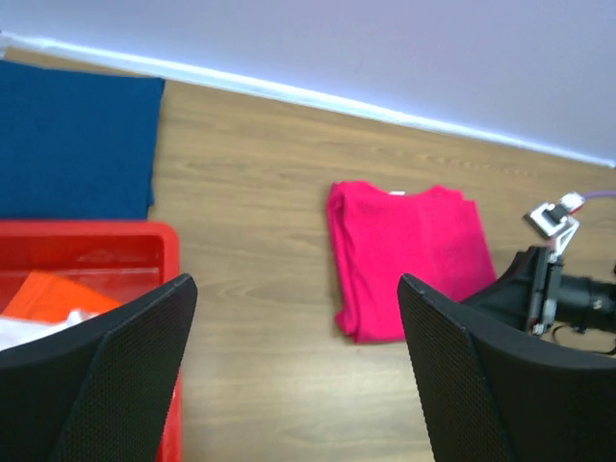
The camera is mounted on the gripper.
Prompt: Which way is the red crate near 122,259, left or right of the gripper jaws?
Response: left

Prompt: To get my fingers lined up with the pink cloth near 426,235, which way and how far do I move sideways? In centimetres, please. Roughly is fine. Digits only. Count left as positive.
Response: -17

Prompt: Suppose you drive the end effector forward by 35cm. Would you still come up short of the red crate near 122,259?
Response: no

